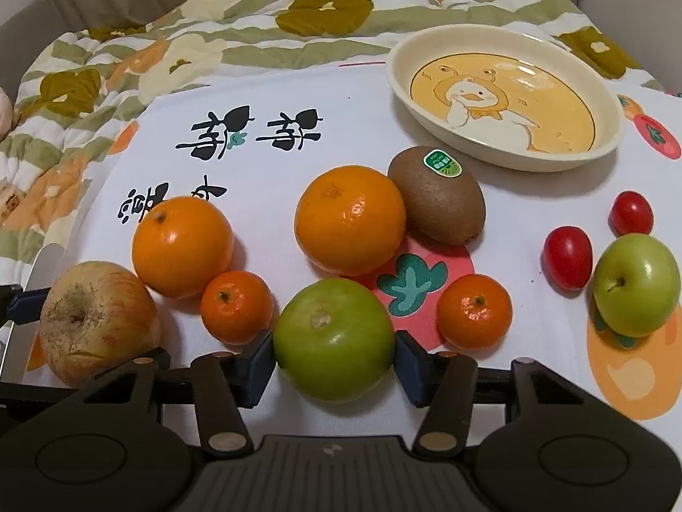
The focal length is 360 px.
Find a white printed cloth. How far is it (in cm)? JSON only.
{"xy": [278, 101], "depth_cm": 30.2}
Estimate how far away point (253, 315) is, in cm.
17.2
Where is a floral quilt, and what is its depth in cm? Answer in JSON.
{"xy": [86, 82], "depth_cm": 79.1}
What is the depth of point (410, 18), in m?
0.66
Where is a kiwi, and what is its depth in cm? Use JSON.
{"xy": [437, 195], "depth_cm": 17.8}
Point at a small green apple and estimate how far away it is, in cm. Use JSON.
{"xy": [636, 284], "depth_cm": 12.6}
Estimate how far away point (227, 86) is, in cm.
33.5
